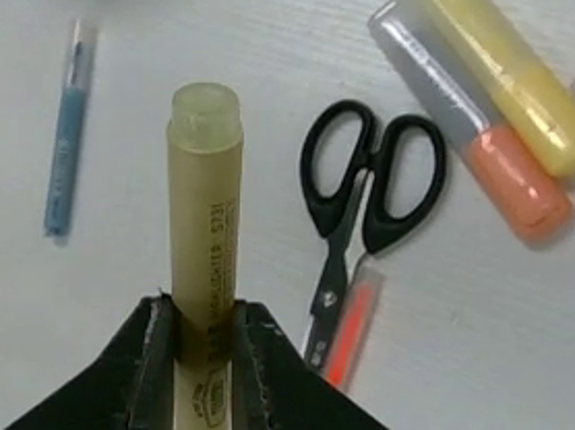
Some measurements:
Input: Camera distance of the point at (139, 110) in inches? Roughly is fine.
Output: 16 inches
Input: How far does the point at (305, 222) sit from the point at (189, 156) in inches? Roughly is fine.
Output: 10 inches
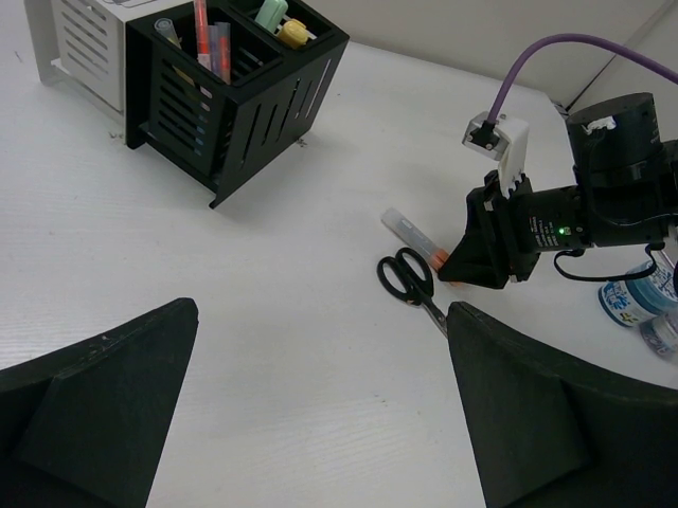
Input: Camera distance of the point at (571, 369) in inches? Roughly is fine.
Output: 3 inches
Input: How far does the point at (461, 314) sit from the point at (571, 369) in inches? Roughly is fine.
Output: 2 inches
